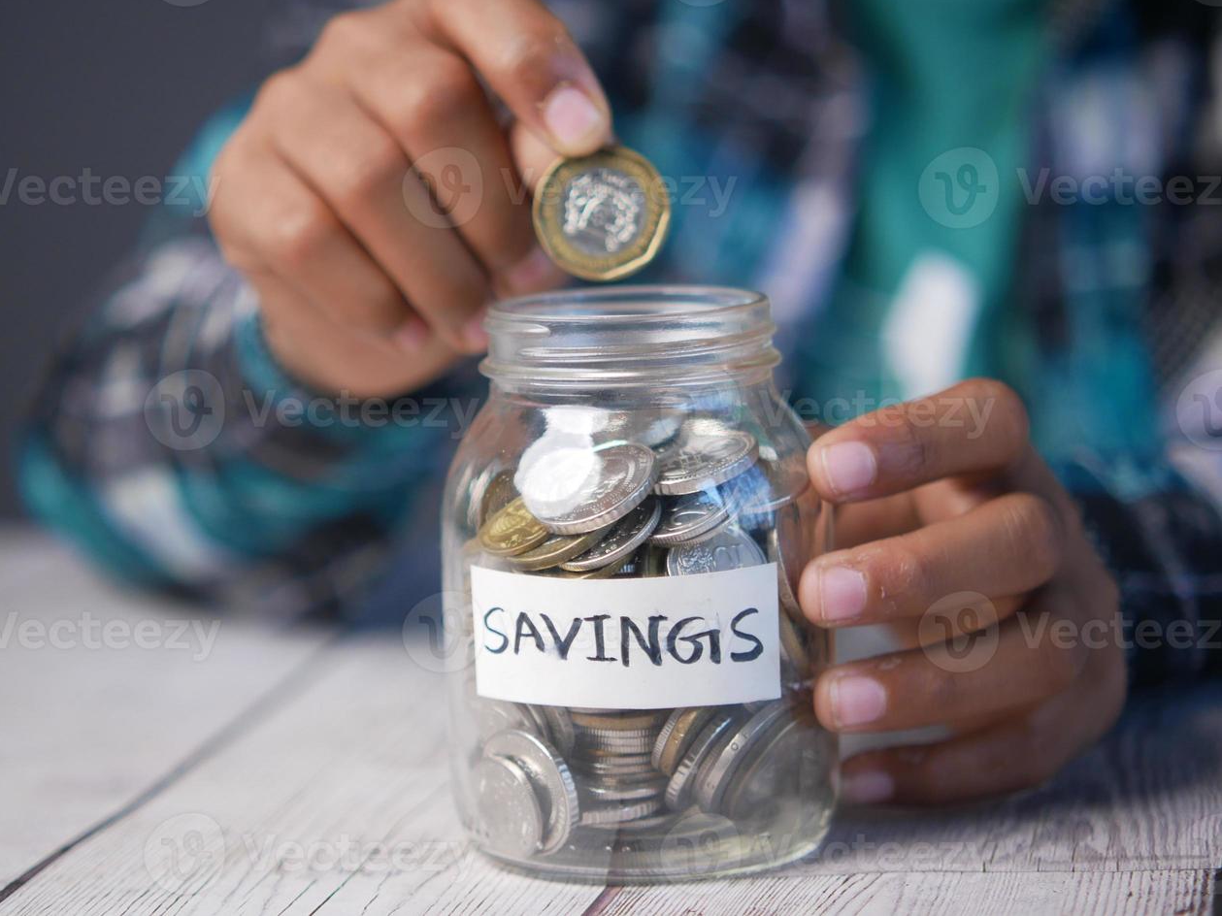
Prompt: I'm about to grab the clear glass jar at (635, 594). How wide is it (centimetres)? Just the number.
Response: 5.8

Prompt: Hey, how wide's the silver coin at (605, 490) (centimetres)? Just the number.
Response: 2.0

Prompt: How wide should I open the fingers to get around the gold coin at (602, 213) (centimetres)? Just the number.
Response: 2.3

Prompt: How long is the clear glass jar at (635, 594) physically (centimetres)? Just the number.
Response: 9.7

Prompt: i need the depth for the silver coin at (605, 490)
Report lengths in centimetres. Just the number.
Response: 32.4

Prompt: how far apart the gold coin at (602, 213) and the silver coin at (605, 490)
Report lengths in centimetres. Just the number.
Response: 6.9

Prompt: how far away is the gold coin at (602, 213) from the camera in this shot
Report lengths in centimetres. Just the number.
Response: 37.3

